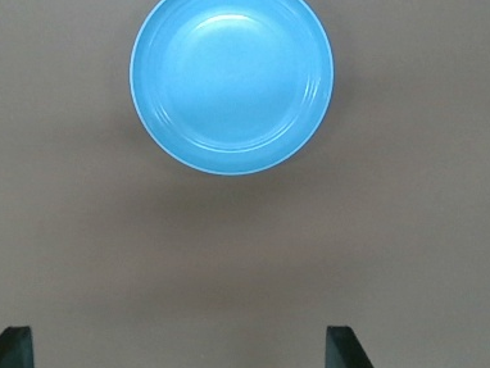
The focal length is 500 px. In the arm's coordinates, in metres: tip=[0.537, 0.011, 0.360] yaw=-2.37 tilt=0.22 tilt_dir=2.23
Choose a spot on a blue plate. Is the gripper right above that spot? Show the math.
Blue plate: pixel (231, 60)
Spot straight below the gripper: (210, 101)
Error right in the image ~ 0.022 m
Error up in the image ~ 0.041 m
Image right, in the arm's axes = (cos(yaw), sin(yaw)) = (cos(-2.37), sin(-2.37)) = (-0.717, -0.697)
Image up, in the arm's axes = (-sin(yaw), cos(yaw)) = (0.697, -0.717)
Move = error right * image right + error up * image up = 0.022 * (-0.717, -0.697) + 0.041 * (0.697, -0.717) = (0.013, -0.045) m
New position = tip + move = (0.537, 0.011) + (0.013, -0.045) = (0.550, -0.034) m
Distance to move = sqrt(0.013**2 + (-0.045)**2) = 0.047 m
Lined up (within 0.02 m)? 0.047 >= 0.02, so no
